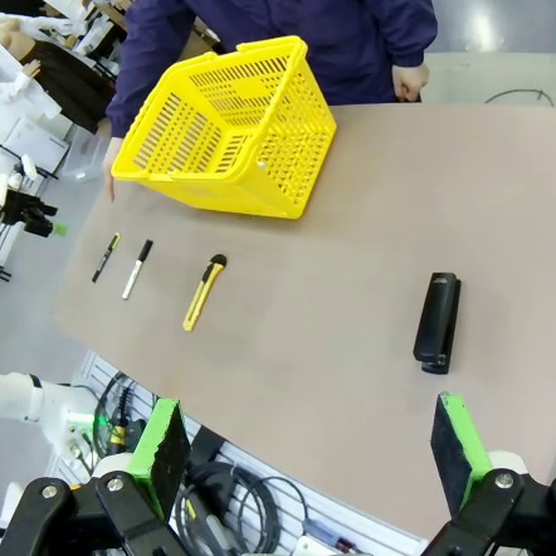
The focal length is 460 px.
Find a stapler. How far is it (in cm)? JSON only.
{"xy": [439, 321], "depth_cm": 50.0}
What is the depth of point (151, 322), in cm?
83.8
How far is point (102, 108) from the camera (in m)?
2.229
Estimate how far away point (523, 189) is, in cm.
54.9
